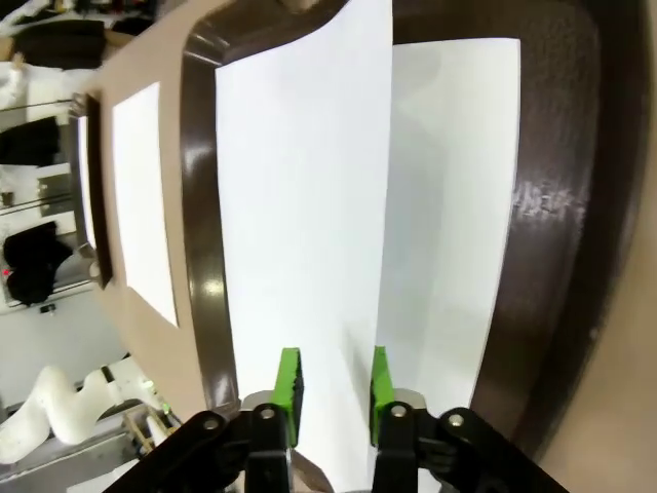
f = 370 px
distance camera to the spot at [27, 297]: 3.281 m
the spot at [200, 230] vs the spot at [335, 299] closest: the spot at [335, 299]
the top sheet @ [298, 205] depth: 0.217 m
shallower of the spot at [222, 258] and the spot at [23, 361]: the spot at [222, 258]
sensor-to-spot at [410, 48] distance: 0.144 m
